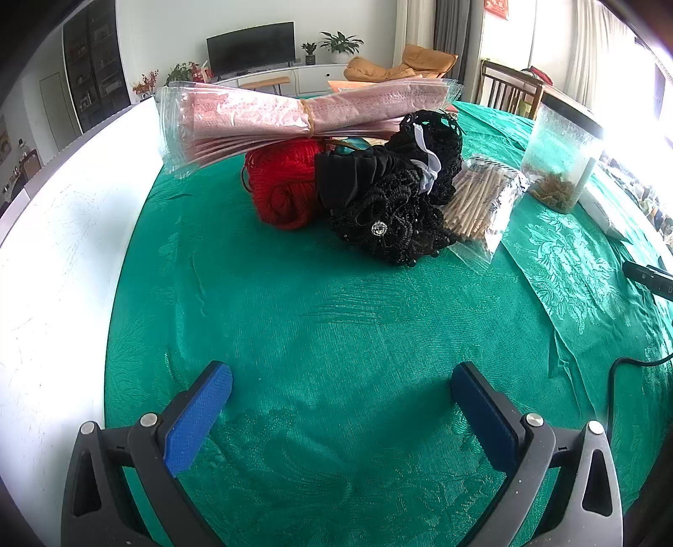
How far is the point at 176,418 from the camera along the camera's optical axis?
0.213 feet

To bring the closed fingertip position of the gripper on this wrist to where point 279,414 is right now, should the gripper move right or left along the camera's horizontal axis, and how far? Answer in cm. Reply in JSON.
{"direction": "left", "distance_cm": 2.6}

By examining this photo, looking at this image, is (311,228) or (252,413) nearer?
(252,413)

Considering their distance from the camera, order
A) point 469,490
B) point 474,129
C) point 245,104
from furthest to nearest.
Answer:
point 474,129, point 245,104, point 469,490

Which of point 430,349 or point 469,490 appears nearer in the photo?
point 469,490

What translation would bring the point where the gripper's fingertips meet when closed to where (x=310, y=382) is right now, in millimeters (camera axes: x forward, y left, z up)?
(-19, 13, -7)

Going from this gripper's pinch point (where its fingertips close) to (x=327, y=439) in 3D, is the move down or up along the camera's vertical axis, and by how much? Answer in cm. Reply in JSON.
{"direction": "down", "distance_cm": 2.8}

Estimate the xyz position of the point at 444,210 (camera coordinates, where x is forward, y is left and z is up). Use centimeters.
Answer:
(16.7, -7.3, 5.6)

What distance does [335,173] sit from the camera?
12.2cm

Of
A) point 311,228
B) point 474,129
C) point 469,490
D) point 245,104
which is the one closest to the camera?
point 469,490

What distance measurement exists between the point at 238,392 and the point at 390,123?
7.18 inches

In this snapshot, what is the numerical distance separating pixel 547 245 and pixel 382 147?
16.1 cm

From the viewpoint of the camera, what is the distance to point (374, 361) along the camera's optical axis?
4.63 inches

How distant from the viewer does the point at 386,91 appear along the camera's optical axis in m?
0.127

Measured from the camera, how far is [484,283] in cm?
14.4

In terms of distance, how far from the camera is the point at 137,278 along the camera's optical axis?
0.147 m

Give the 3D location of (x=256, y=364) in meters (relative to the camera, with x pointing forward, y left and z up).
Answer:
(0.116, 0.040, -0.036)

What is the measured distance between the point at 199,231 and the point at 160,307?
68 millimetres

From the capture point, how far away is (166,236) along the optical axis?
172 mm

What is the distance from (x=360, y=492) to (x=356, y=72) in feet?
7.343

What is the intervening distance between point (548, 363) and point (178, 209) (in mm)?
301

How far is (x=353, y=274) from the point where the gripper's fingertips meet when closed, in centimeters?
4.7

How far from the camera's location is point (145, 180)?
0.211 m

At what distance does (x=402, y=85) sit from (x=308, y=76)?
8.722 feet

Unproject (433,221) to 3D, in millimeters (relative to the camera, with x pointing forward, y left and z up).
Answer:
(148, -57, 41)

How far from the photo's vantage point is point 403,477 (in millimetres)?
86
